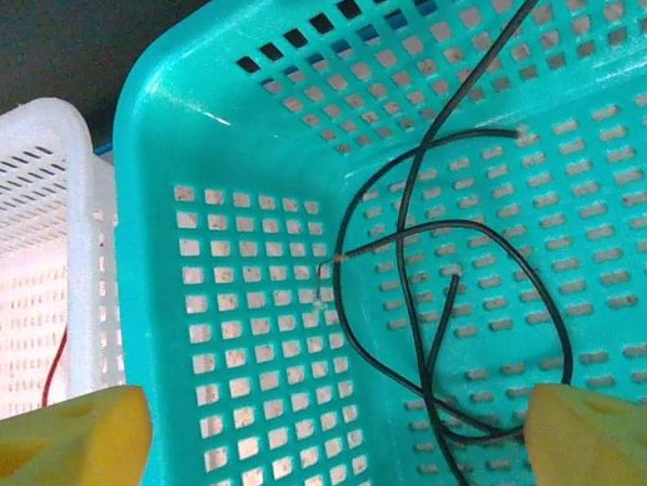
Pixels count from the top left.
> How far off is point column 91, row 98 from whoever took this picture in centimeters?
It's roughly 30.9 cm from the lens.
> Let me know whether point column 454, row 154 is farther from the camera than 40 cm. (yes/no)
no
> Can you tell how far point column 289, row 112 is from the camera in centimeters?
About 19.9 cm.
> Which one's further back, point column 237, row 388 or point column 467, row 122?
Point column 467, row 122, I'd say.
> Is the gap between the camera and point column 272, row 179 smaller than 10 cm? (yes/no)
no
